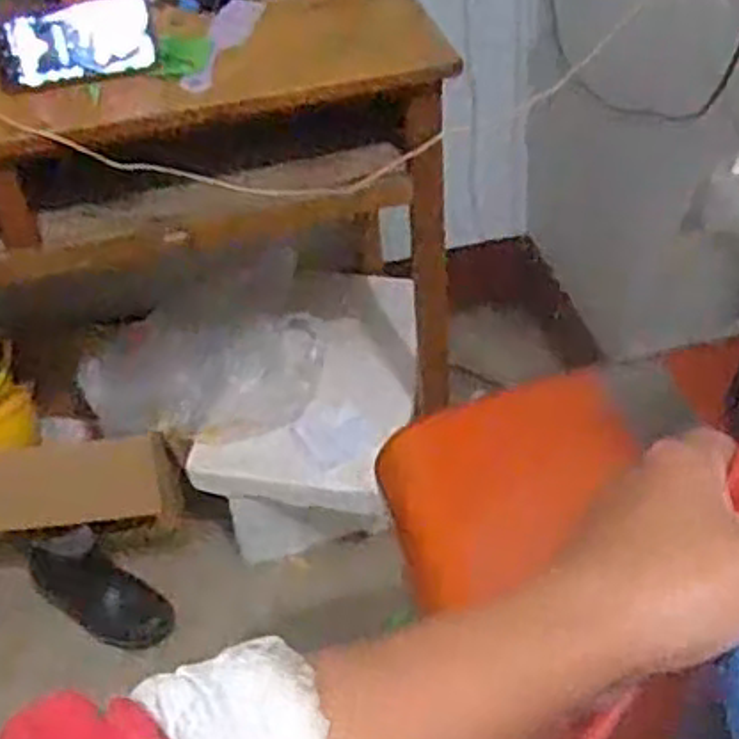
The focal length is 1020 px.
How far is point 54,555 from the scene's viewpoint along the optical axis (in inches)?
49.96

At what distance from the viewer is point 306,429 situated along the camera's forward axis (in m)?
1.341

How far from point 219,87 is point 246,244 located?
37.9cm

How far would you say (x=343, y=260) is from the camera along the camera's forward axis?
4.481ft

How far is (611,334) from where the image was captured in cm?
123.8

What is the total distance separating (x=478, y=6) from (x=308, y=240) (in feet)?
1.190

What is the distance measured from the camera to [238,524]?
1336 millimetres

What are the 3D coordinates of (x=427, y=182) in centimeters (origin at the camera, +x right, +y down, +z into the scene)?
(6.1, -19.7, 106.9)

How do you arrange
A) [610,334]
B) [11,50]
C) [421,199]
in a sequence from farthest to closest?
[610,334]
[421,199]
[11,50]

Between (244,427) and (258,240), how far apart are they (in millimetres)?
240

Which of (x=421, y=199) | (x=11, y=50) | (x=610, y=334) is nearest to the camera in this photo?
(x=11, y=50)

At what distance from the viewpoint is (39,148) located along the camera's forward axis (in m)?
0.937

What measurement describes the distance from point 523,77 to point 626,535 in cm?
116.5

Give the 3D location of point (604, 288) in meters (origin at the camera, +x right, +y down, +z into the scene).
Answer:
(0.291, -0.100, 1.255)

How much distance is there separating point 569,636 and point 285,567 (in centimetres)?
110.2

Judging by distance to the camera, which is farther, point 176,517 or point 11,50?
point 176,517

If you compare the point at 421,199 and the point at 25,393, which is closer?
the point at 421,199

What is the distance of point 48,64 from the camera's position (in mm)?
915

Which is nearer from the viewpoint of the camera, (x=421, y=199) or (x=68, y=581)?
(x=421, y=199)

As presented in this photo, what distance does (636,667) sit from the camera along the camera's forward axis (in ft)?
0.934

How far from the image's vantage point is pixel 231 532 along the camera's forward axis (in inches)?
52.92

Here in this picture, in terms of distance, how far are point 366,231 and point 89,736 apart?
1.184 meters

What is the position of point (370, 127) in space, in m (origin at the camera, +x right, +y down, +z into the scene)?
(0.001, -0.243, 1.021)
